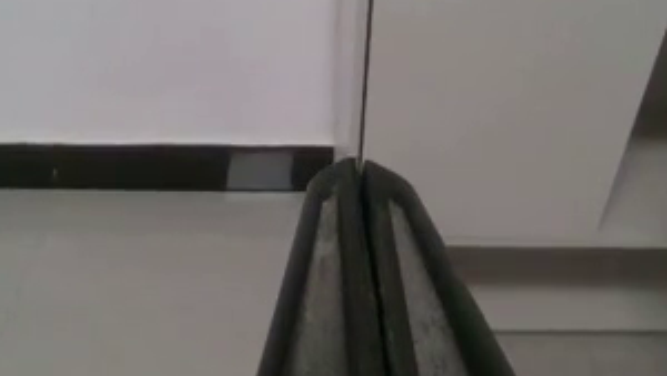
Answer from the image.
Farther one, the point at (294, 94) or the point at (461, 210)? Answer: The point at (294, 94)
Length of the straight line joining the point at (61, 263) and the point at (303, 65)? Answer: Around 33 centimetres
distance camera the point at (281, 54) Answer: Around 76 centimetres
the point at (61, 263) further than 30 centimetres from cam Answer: Yep
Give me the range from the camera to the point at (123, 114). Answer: Around 79 centimetres
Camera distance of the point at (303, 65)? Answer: Around 77 centimetres
